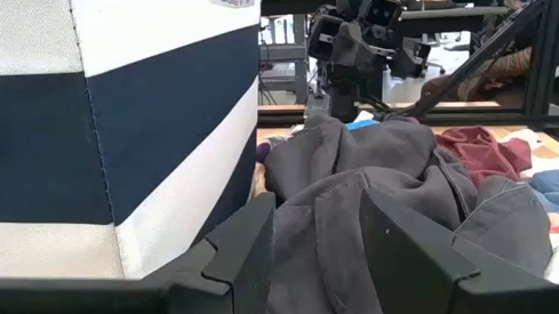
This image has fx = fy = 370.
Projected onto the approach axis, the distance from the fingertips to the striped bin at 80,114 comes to 32 mm.
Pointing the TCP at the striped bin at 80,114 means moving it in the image up.
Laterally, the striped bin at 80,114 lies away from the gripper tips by 86 mm to the left.
